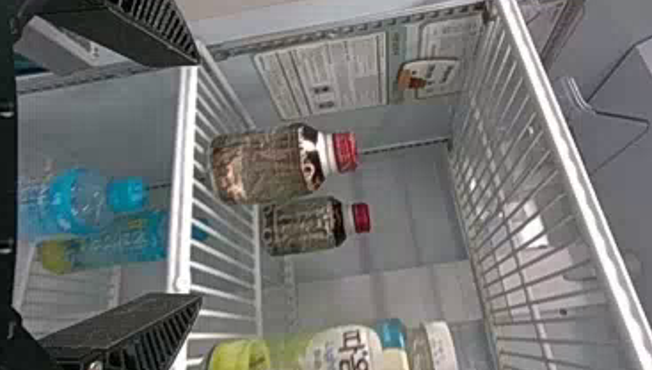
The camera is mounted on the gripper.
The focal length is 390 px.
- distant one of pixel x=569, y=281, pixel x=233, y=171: Pixel x=569, y=281
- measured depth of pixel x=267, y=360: 11 inches
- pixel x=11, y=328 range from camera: 3 inches
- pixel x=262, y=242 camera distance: 18 inches
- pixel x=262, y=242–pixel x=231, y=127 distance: 6 inches
